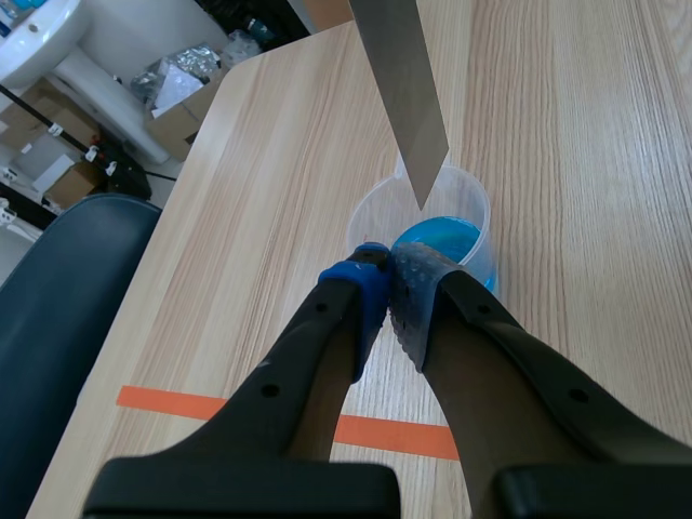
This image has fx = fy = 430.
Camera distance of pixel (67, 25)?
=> 169.5 cm or so.
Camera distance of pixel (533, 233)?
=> 31.9 cm or so.
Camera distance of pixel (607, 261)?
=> 28.5 cm or so.
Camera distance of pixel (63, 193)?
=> 192.9 cm or so.
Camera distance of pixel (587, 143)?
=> 33.6 cm or so.
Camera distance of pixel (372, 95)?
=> 49.0 cm or so.
